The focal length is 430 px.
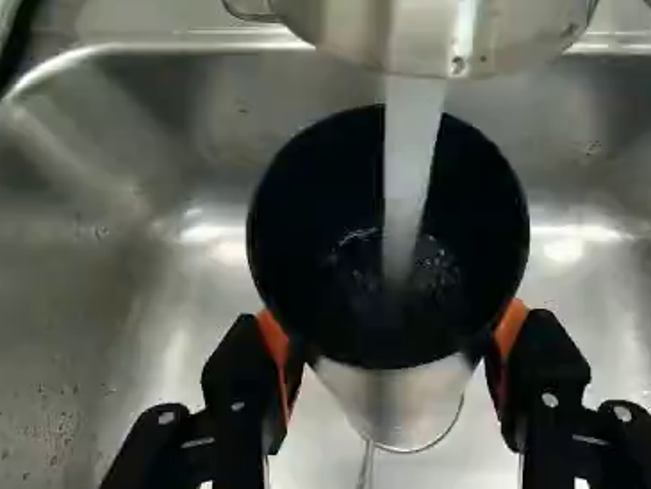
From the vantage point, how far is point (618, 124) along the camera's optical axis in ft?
0.997

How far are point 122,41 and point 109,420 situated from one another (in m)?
0.297

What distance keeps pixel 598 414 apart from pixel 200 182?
38.1 centimetres

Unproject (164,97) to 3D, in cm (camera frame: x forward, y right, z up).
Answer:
(33.2, -11.8, 11.1)

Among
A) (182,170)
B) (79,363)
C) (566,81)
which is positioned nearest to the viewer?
(566,81)

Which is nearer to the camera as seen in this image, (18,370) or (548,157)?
(18,370)

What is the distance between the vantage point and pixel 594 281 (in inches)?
15.92

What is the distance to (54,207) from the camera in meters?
0.325

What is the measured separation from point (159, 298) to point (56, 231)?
12.7 centimetres

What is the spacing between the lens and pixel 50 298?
0.335 metres

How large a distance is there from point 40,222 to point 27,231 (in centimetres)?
1.2

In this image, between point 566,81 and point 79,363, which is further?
point 79,363

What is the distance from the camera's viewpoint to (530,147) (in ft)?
1.136

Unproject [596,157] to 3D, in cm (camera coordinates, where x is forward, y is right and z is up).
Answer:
(34.5, 24.1, 7.7)

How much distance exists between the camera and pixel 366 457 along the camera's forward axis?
1.264 feet

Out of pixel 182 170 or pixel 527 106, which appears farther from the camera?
pixel 182 170

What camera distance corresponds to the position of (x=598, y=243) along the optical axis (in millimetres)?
418

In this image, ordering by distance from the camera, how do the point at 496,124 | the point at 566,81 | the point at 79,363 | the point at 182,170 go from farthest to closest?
the point at 182,170 > the point at 79,363 > the point at 496,124 > the point at 566,81

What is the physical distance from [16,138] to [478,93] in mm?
308

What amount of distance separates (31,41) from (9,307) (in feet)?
0.571

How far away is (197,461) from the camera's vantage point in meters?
0.124

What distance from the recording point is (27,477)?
1.051ft

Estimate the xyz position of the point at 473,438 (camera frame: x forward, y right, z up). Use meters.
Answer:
(0.379, 0.133, -0.174)
